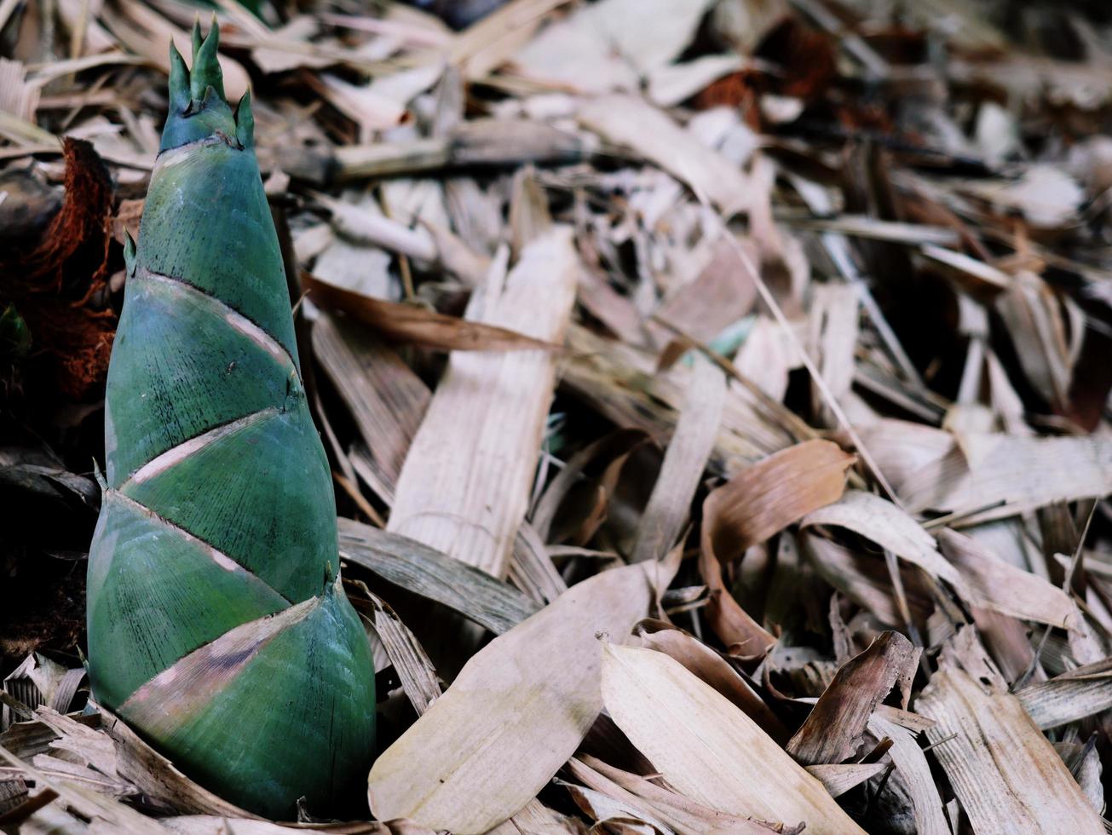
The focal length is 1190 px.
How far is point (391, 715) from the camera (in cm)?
27.5
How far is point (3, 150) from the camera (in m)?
0.316
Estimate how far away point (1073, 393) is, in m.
0.442
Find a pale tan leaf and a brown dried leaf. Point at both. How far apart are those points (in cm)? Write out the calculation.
Pale tan leaf: at (488, 419), depth: about 34.1 cm
Brown dried leaf: at (419, 321), depth: about 34.7 cm
Gap in the image plane: about 3.5 cm
Depth gap = 34.7 - 34.1 = 0.6 cm
Distance = sqrt(gap in the image plane^2 + depth gap^2) = sqrt(3.5^2 + 0.6^2) = 3.6 cm
